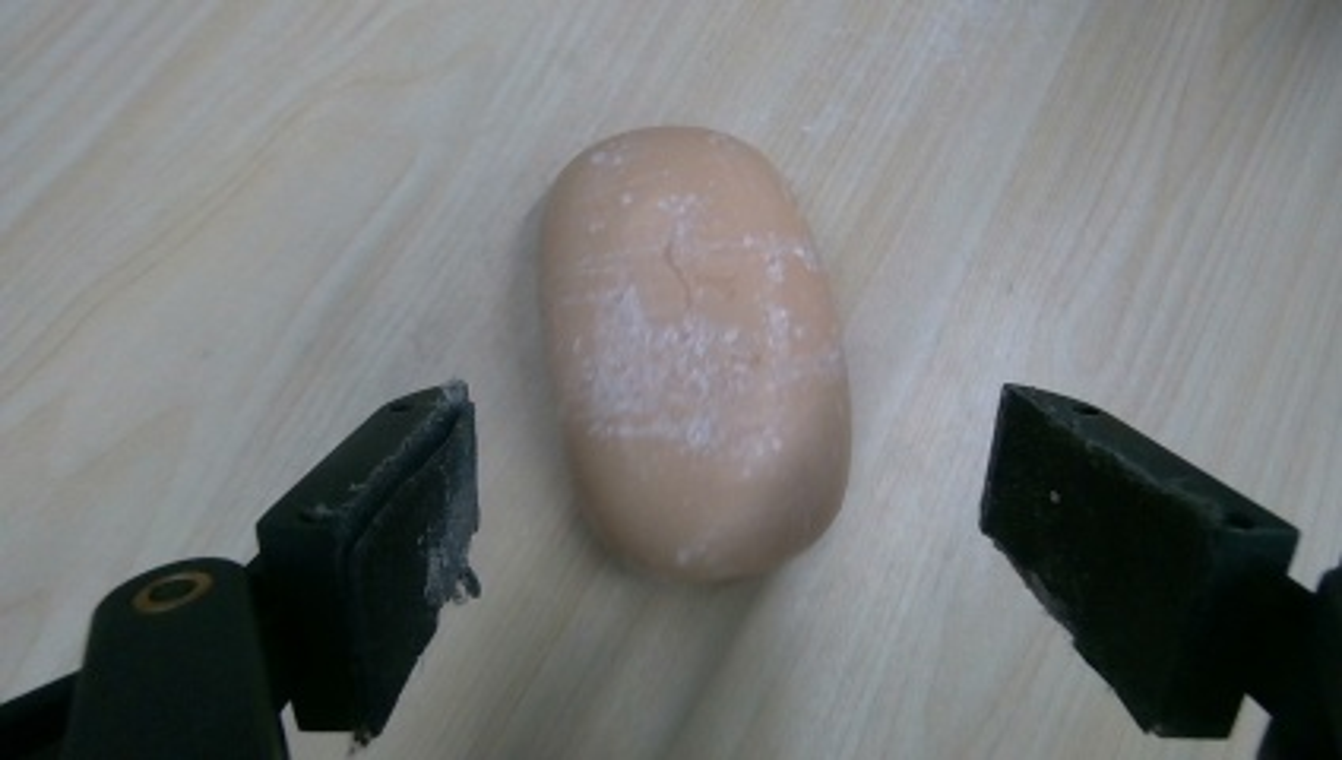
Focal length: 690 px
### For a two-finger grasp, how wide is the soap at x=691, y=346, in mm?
Roughly 56 millimetres

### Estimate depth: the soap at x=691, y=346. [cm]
Roughly 12.7 centimetres

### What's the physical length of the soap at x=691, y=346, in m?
Roughly 0.092 metres

